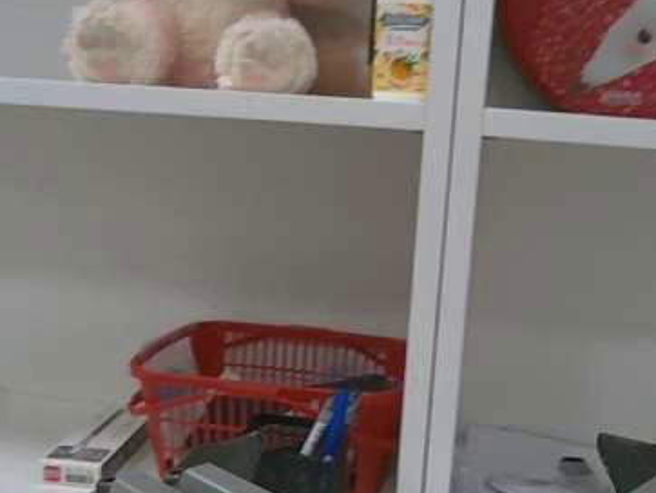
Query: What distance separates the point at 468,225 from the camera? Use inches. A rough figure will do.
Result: Around 19 in
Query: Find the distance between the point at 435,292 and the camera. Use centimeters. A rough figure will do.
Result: Around 48 cm
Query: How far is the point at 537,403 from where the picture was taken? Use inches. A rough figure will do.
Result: Around 28 in
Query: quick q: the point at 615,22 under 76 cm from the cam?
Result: Yes
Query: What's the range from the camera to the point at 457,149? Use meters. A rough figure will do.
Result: Around 0.47 m
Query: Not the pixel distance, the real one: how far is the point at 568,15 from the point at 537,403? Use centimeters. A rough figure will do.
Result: Around 38 cm
